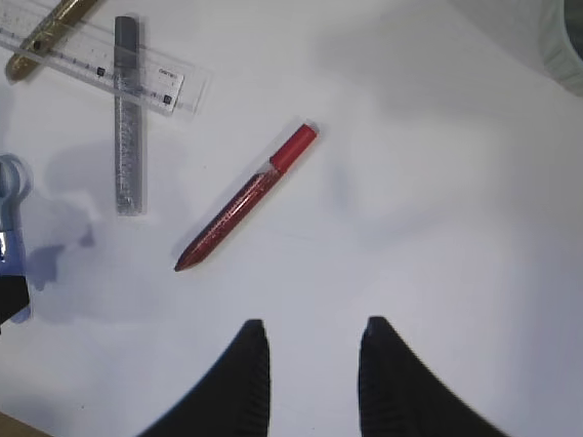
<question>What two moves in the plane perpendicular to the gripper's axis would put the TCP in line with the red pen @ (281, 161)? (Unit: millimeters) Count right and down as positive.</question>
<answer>-16, 21</answer>
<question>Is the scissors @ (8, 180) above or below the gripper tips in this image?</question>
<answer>Above</answer>
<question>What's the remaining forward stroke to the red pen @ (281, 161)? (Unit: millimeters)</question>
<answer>207</answer>
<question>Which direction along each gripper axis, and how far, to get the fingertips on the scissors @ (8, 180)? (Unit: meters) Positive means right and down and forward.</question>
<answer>-0.216, 0.049, 0.257</answer>
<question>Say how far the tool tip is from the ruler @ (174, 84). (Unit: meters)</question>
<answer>0.253</answer>
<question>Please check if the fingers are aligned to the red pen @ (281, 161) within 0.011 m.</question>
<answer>No</answer>
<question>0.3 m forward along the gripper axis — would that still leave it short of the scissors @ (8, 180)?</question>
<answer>No</answer>
